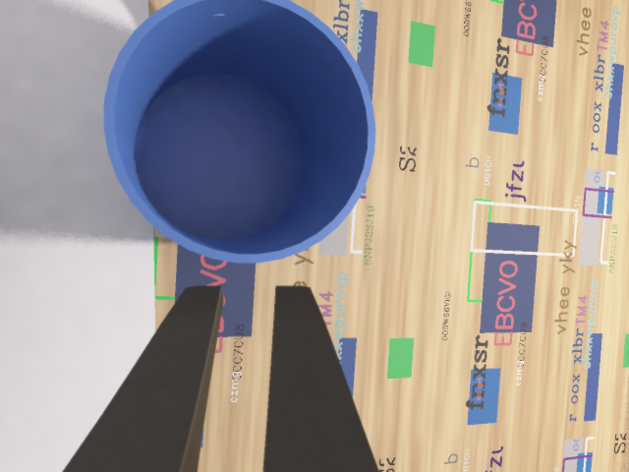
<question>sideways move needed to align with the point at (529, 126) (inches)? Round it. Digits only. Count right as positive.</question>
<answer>+6</answer>
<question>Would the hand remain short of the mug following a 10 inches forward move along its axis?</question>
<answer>No.</answer>
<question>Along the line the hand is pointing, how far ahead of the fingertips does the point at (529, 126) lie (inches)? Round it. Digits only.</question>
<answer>8</answer>
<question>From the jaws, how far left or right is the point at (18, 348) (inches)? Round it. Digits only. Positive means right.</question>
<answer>-5</answer>
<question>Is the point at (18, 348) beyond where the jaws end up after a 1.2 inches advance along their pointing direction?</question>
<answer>Yes.</answer>
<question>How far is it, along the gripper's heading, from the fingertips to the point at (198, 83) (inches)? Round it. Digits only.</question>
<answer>6</answer>
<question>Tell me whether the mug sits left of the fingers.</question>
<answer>Yes.</answer>
